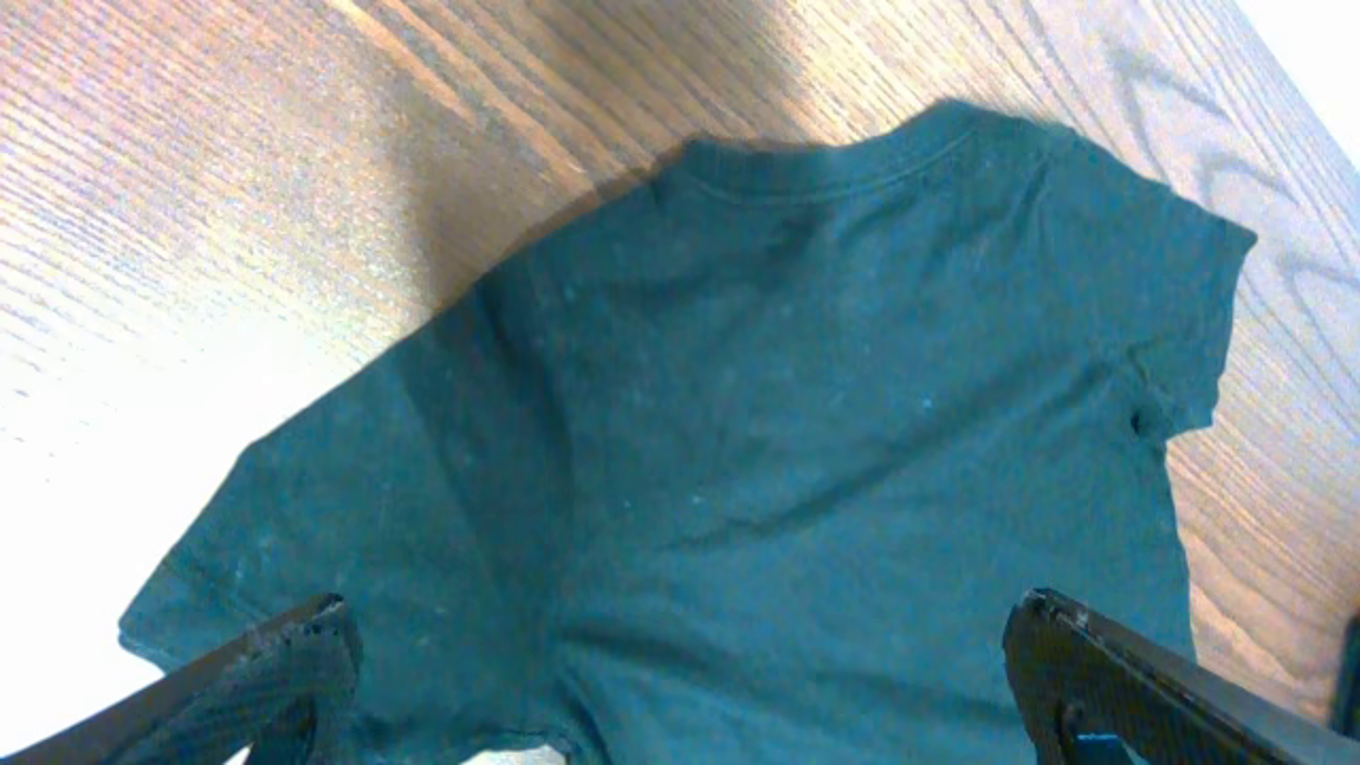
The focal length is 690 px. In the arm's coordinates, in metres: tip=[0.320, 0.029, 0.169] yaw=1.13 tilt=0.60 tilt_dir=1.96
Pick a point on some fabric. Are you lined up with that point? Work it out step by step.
Fabric: at (683, 502)
Going straight down, the gripper lands at: (483, 459)
Offset right in the picture ≈ 0.082 m
Offset up in the picture ≈ -0.022 m
Picture right, in the arm's axes = (cos(yaw), sin(yaw)) = (cos(1.13), sin(1.13)) = (0.427, 0.904)
Picture up, in the arm's axes = (-sin(yaw), cos(yaw)) = (-0.904, 0.427)
Move = offset right × picture right + offset up × picture up = 0.082 × (0.427, 0.904) + (-0.022) × (-0.904, 0.427) = (0.055, 0.065) m
Goal = tip + move = (0.320, 0.029) + (0.055, 0.065) = (0.375, 0.094) m
Distance to move = √(0.055² + 0.065²) = 0.085 m
Lined up (within 0.02 m)? 0.085 ≥ 0.02, so no
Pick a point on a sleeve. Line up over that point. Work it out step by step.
Sleeve: at (1150, 253)
Going straight down, the gripper lands at: (483, 459)
Offset right in the picture ≈ 0.384 m
Offset up in the picture ≈ 0.106 m
Picture right, in the arm's axes = (cos(yaw), sin(yaw)) = (cos(1.13), sin(1.13)) = (0.427, 0.904)
Picture up, in the arm's axes = (-sin(yaw), cos(yaw)) = (-0.904, 0.427)
Move = offset right × picture right + offset up × picture up = 0.384 × (0.427, 0.904) + 0.106 × (-0.904, 0.427) = (0.068, 0.392) m
Goal = tip + move = (0.320, 0.029) + (0.068, 0.392) = (0.388, 0.421) m
Distance to move = √(0.068² + 0.392²) = 0.398 m
Lined up already (within 0.02 m)? 0.398 ≥ 0.02, so no
